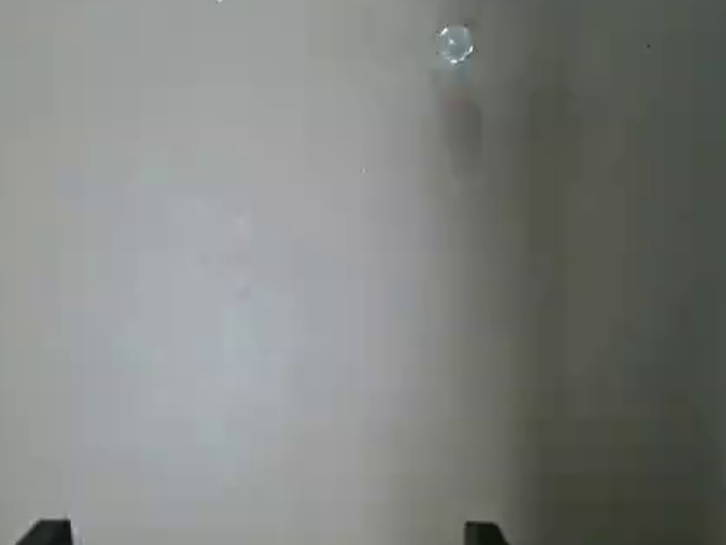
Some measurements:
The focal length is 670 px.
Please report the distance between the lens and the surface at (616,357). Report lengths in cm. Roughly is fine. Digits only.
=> 59
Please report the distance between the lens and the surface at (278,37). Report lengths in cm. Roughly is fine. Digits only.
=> 54
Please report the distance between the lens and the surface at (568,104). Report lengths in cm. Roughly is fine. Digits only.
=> 55
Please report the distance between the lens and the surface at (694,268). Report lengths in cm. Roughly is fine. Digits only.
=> 57
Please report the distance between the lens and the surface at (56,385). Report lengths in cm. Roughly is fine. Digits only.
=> 58
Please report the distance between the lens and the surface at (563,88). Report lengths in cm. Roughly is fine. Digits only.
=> 55
